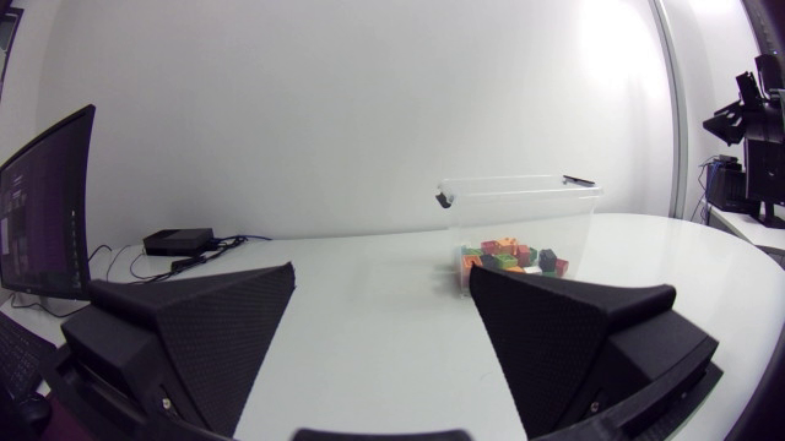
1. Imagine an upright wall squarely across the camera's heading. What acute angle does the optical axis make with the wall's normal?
15°
